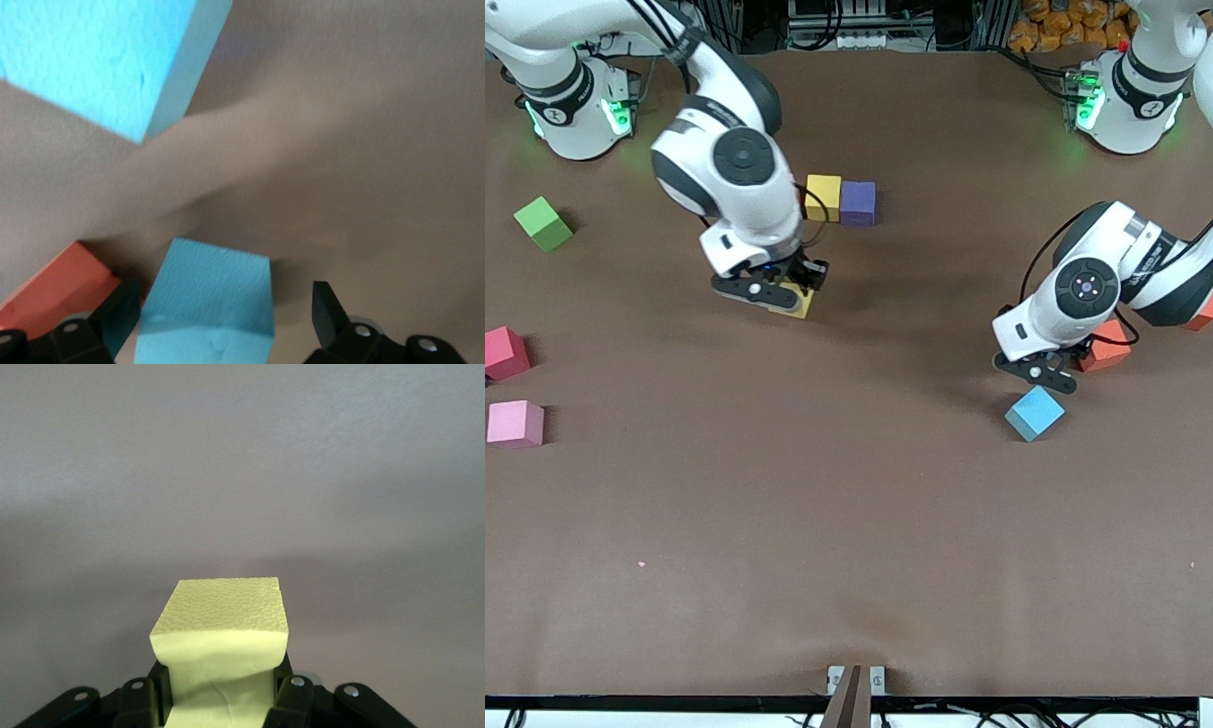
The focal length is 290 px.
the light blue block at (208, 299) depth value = 136 mm
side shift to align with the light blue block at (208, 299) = 6 mm to the left
